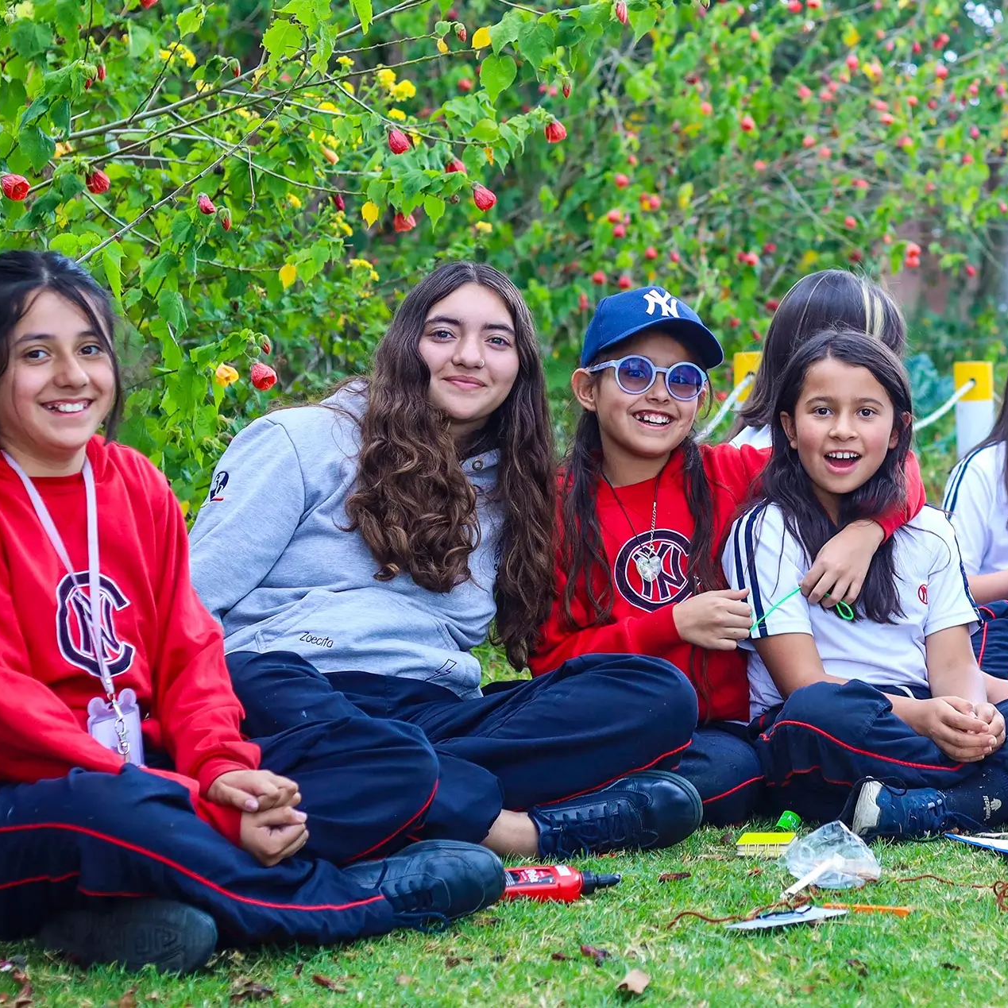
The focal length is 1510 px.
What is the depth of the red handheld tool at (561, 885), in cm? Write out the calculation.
Opposite edges: (505, 877), (621, 880)
True size across the view ≈ 23.8 cm
Size in pixels = √((621 - 505)² + (880 - 877)²) = 116 px
Depth = focal length · true size / size in pixels = 1510 · 23.8 / 116 = 309.8 cm
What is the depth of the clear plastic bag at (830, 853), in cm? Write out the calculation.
Opposite edges: (784, 856), (875, 857)
True size across the view ≈ 19.5 cm
Size in pixels = √((875 - 784)² + (857 - 856)²) = 91 px
Depth = focal length · true size / size in pixels = 1510 · 19.5 / 91 = 323.6 cm
